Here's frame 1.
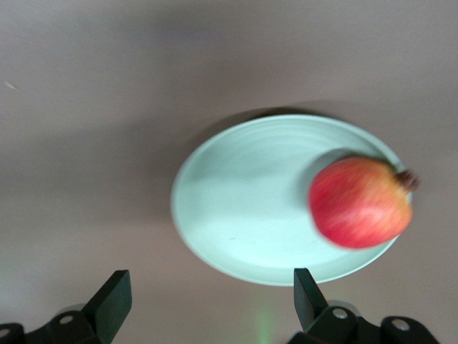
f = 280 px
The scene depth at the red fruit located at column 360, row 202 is 18.8 centimetres.
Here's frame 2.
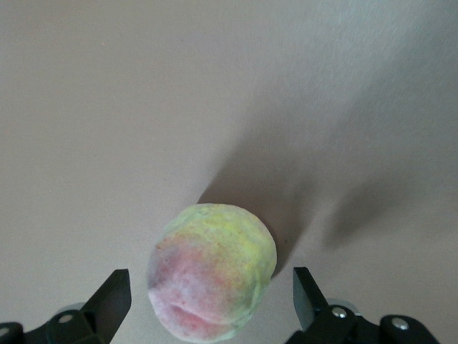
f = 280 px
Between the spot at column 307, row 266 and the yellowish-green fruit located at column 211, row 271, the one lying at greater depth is the spot at column 307, row 266.
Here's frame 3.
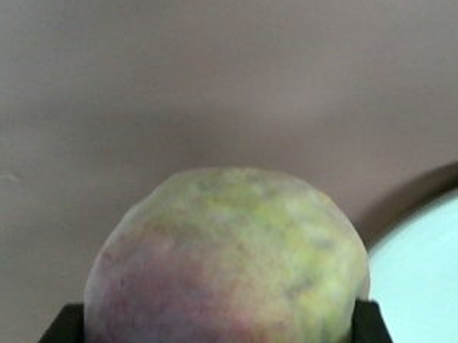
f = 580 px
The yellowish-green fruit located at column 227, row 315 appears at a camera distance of 12.4 centimetres.
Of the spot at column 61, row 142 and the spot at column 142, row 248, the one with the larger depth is the spot at column 61, row 142.
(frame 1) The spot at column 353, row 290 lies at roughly 37.9 centimetres from the camera.
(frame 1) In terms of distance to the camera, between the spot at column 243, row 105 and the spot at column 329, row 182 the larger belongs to the spot at column 243, row 105.
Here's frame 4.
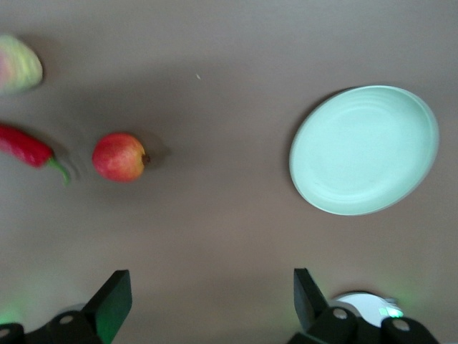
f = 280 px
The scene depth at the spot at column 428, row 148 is 43.9 centimetres.
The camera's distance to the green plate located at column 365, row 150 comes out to 45.7 centimetres.
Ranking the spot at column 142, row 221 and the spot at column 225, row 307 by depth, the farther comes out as the spot at column 225, row 307.
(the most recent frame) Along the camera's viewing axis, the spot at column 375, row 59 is 39.8 centimetres out.
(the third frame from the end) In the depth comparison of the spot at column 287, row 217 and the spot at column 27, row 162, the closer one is the spot at column 287, row 217.
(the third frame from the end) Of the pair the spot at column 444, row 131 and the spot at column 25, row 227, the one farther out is the spot at column 25, row 227.
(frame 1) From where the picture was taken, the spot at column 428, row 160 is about 25.3 centimetres away.
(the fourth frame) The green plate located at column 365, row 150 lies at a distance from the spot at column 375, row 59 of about 14.2 centimetres.
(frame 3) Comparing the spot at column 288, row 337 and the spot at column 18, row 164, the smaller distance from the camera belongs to the spot at column 288, row 337.
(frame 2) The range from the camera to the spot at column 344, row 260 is 16.9 centimetres.
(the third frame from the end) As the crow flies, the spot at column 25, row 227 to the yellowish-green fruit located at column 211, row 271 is 21.6 centimetres.
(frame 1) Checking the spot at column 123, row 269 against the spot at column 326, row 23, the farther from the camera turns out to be the spot at column 123, row 269.
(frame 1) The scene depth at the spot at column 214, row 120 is 25.3 centimetres.
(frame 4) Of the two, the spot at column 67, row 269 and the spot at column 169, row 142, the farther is the spot at column 67, row 269.
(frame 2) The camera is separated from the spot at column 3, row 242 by 26.6 centimetres.
